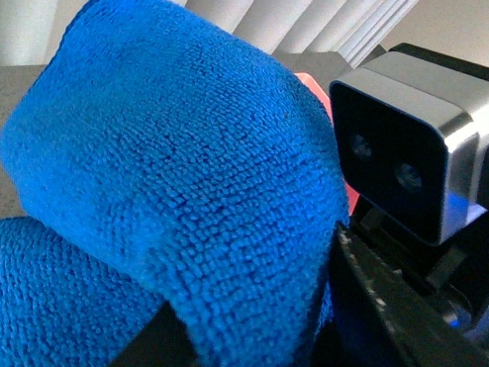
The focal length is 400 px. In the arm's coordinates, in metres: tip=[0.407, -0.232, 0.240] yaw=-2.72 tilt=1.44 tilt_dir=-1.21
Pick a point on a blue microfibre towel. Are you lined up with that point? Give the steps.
Blue microfibre towel: pixel (23, 309)
Going straight down, the gripper lands at: (276, 235)
Offset right in the picture ≈ -0.052 m
Offset up in the picture ≈ -0.015 m
Picture right, in the arm's axes = (cos(yaw), sin(yaw)) = (cos(-2.72), sin(-2.72)) = (-0.912, -0.409)
Picture up, in the arm's axes = (-sin(yaw), cos(yaw)) = (0.409, -0.912)
Move = offset right * picture right + offset up * picture up = -0.052 * (-0.912, -0.409) + (-0.015) * (0.409, -0.912) = (0.041, 0.035) m
Target = tip + move = (0.407, -0.232) + (0.041, 0.035) = (0.448, -0.197) m
Length of the move = sqrt(0.041^2 + 0.035^2) = 0.054 m
Lined up (within 0.02 m)? 0.054 >= 0.02, so no
